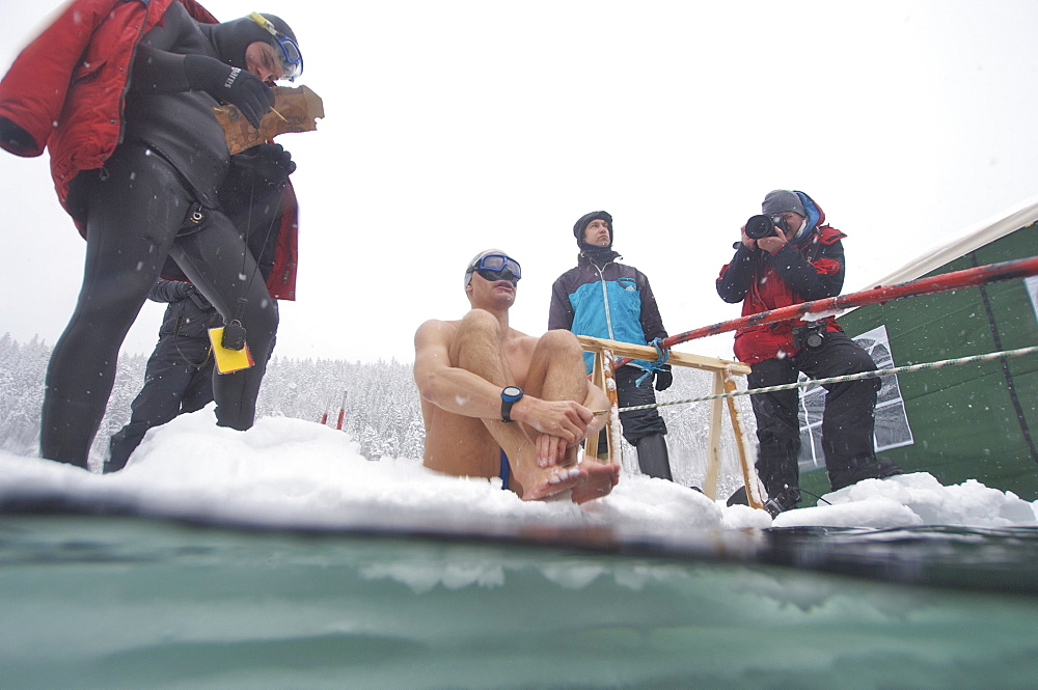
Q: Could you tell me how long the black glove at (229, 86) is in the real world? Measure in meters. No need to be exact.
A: approx. 0.3 m
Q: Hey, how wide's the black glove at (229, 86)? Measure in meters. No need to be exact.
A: approx. 0.1 m
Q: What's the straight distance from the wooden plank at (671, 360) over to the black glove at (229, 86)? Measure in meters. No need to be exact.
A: approx. 2.1 m
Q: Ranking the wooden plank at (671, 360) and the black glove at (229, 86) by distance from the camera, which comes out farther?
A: the wooden plank
